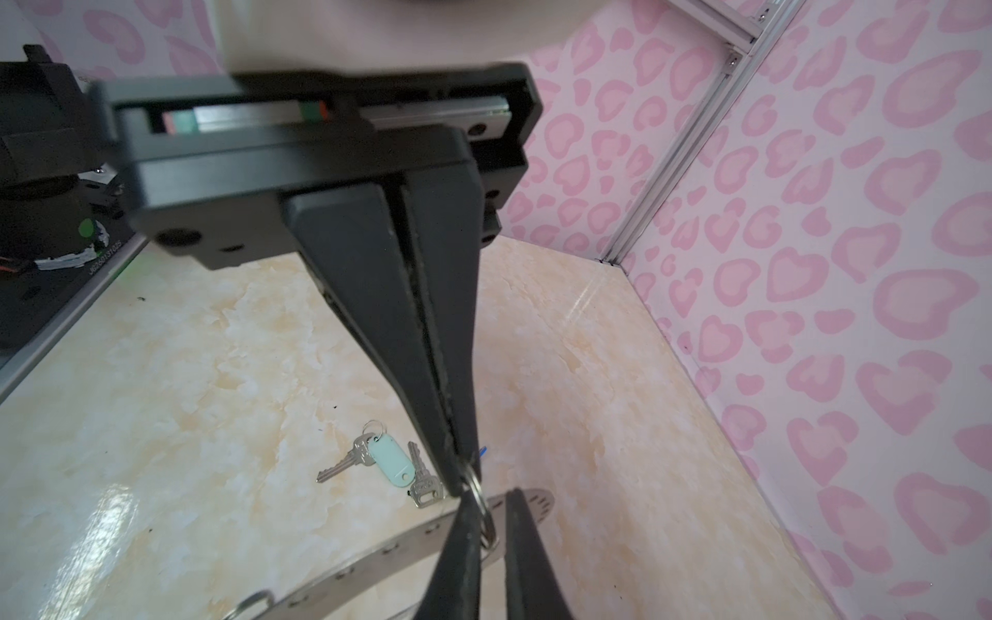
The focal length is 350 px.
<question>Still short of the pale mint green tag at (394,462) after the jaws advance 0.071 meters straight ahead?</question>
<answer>Yes.</answer>
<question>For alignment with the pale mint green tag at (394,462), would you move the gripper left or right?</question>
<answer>left</answer>
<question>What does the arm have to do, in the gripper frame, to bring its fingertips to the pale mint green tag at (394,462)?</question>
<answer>Left by 0.085 meters, down by 0.150 meters, forward by 0.147 meters.</answer>
